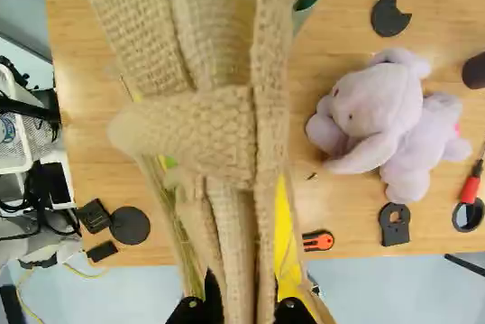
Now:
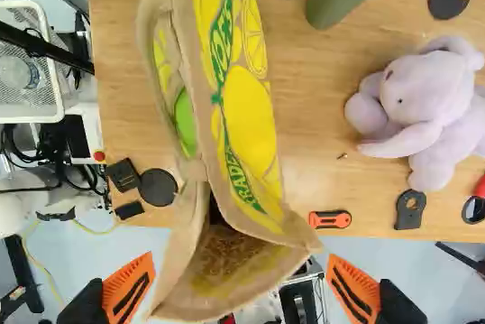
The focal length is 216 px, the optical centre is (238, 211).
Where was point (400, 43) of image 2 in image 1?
[352, 64]
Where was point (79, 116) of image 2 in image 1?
[59, 164]
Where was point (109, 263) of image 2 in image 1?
[104, 307]
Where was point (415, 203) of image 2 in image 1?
[398, 216]
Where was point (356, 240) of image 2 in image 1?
[359, 260]
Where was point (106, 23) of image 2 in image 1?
[70, 77]
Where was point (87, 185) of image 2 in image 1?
[71, 229]
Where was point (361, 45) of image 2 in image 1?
[313, 71]
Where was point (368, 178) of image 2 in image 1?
[344, 195]
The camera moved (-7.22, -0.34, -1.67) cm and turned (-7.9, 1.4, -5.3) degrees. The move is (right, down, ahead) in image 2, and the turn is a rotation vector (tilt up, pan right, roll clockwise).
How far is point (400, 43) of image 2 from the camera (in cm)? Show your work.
Same point in image 1: (352, 64)
Lens distortion: too large to triangulate
Estimated depth ≈ 42.1 cm
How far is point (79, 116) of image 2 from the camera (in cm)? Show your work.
Same point in image 1: (59, 164)
Lens distortion: small
Corrected for the turn = (59, 164) rotated by (7.9, -1.4, 5.3) degrees = (48, 112)
Shift in x = 48 - 79 = -31 px
Pixels from centre = 48 - 238 = -190 px
Depth = (focal length · move right - pixels from centre · move ahead) / shift = (216 · (-7.22) - (-190) · (-1.67)) / (-31) = (-1559.52 - 317.3) / (-31) = -1876.82 / (-31) = 60.5 cm
